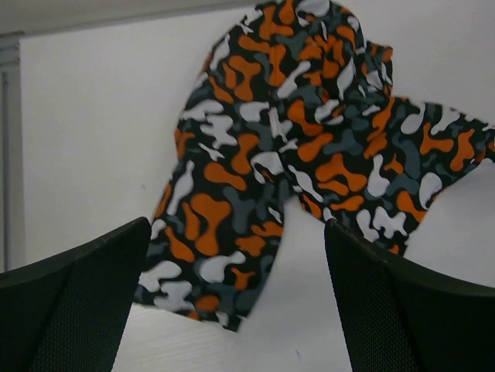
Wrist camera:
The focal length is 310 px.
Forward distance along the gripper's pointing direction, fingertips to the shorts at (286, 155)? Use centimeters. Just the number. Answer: 20.4
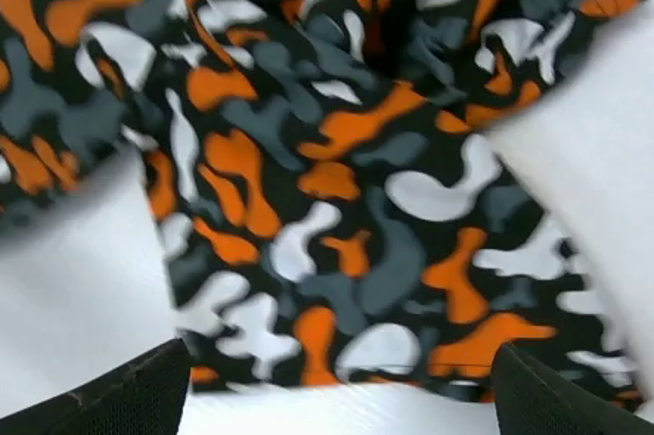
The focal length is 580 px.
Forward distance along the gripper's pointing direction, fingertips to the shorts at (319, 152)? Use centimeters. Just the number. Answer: 16.4
